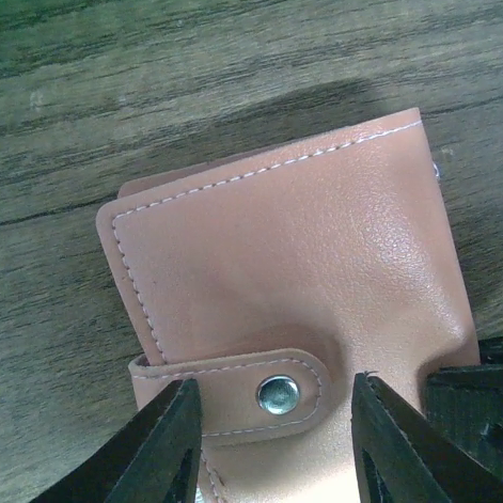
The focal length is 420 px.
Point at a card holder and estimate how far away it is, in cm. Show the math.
Pixel: (295, 263)
Edge pixels: (130, 368), (463, 285)
Size in pixels = √((463 - 130)² + (368 - 285)²) = 343 px
Physical size ≈ 8.1 cm
Depth = focal length × physical size / size in pixels = 420 × 8.1 / 343 = 9.9 cm
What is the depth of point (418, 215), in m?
0.096
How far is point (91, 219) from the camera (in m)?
0.100
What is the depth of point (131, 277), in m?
0.092
